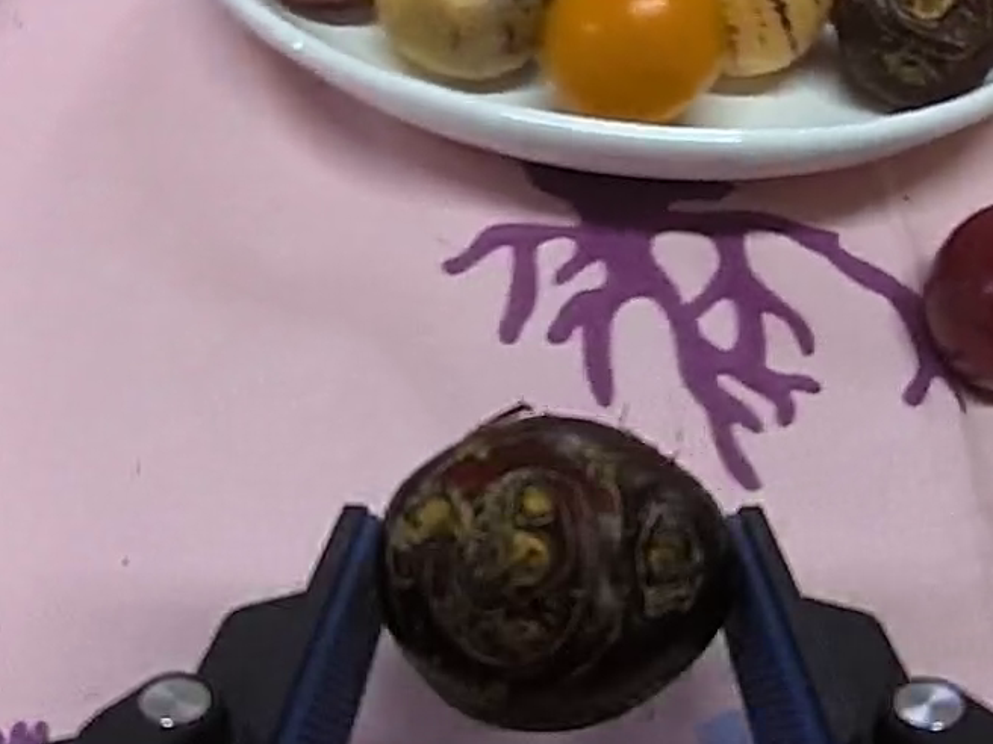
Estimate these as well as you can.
**Question:** I'd like to know the width of the dark brown mottled round fruit at pixel x=551, y=567. Reply in plain English.
**Answer:** The dark brown mottled round fruit at pixel x=551, y=567 has a width of 41 mm.

**Question:** distance camera the dark brown mottled round fruit at pixel x=551, y=567
Reply in plain English.
**Answer:** From the lens, the dark brown mottled round fruit at pixel x=551, y=567 is about 102 mm away.

